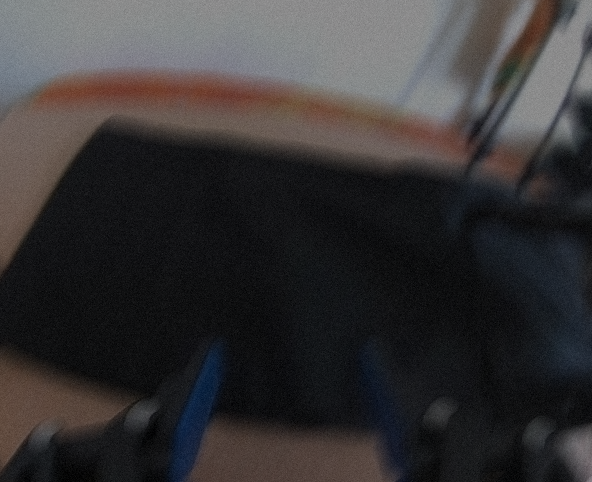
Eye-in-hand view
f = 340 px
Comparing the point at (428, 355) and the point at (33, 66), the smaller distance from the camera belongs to the point at (428, 355).
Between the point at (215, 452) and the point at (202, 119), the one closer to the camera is the point at (215, 452).
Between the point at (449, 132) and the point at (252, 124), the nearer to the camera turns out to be the point at (252, 124).
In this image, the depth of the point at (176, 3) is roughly three hundred three millimetres.
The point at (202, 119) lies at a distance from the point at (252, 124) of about forty-nine millimetres.
